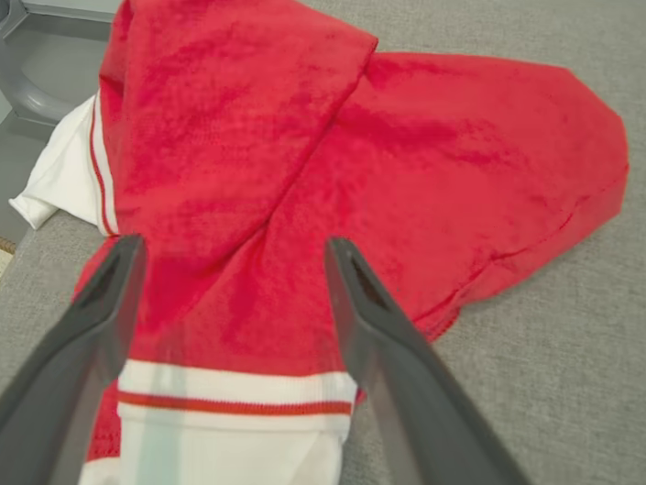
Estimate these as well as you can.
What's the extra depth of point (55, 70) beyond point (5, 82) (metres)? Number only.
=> 0.201
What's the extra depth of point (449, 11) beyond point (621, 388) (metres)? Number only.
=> 0.108
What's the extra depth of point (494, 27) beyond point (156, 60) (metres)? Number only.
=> 0.121
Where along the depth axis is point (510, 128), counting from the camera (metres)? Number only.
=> 0.186
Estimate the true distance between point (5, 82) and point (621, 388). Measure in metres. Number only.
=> 0.704
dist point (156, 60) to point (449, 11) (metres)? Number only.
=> 0.197
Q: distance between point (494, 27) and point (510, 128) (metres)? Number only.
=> 0.117
